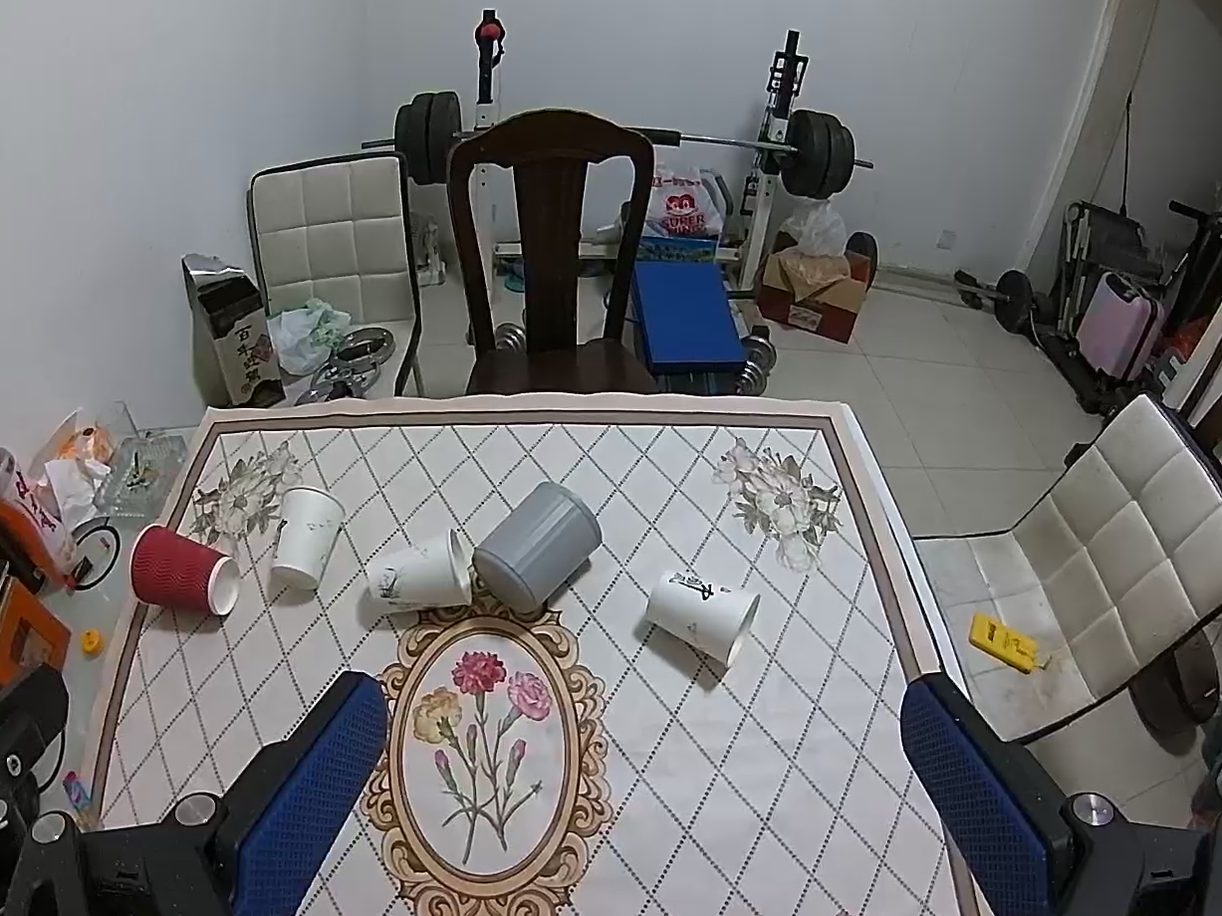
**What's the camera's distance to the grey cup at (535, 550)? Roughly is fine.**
roughly 21in

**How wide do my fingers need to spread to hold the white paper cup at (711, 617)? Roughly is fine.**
roughly 2in

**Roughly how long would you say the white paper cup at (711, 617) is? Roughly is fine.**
roughly 4in

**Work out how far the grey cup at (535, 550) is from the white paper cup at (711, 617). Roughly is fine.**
roughly 7in

